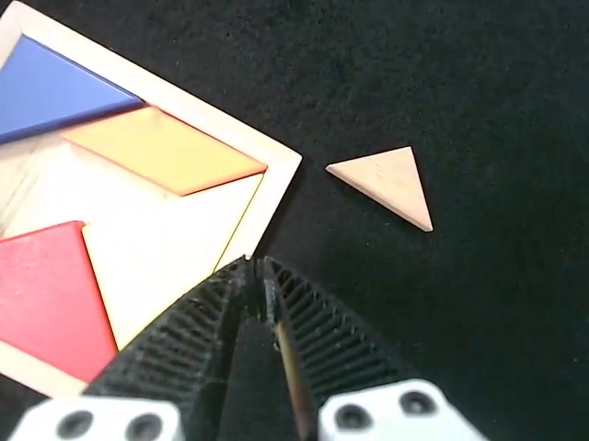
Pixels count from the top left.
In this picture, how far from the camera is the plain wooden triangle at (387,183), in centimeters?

16.8

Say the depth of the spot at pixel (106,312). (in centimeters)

15.8

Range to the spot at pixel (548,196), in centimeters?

18.0

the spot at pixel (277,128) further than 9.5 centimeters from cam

yes

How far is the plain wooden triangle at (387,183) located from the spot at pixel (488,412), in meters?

0.103

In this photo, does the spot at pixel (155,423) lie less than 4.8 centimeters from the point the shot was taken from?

no

